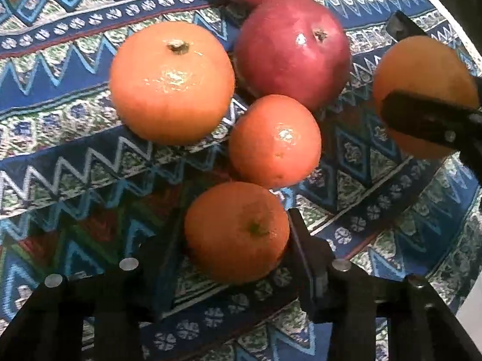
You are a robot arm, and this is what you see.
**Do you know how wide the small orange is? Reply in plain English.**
Around 41 mm across.

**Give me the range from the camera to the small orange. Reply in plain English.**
It's roughly 90 mm from the lens.

